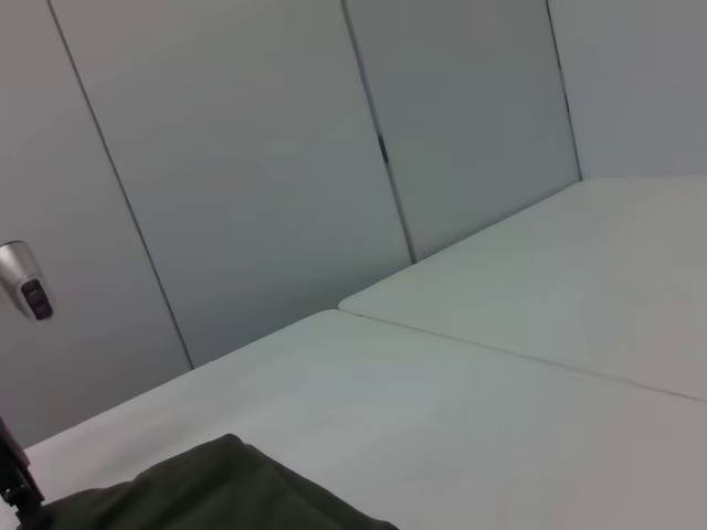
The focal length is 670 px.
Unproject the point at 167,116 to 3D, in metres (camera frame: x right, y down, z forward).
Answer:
(-0.281, -0.221, 0.984)

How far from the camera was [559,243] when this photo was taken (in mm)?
981

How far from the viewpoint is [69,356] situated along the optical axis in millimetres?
1041

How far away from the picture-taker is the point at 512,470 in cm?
50.1

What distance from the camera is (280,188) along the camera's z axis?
1036 mm

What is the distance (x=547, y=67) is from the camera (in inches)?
47.19

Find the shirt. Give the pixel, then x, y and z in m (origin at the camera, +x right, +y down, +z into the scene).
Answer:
(221,493), at (-0.107, 0.175, 0.524)

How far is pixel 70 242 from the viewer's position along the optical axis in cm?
100.4

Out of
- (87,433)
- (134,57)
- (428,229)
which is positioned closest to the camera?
(87,433)

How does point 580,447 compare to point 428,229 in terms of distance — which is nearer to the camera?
point 580,447

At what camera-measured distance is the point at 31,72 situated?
0.936 meters

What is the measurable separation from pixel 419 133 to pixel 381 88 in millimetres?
96

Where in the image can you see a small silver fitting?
(25, 282)

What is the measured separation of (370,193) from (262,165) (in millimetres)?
176

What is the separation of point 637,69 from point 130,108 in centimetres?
79.3

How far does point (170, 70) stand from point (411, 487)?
711 millimetres

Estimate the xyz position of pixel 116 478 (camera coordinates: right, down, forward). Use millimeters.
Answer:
(-240, 209, 668)

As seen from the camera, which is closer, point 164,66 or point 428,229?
point 164,66

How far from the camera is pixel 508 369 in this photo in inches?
25.88
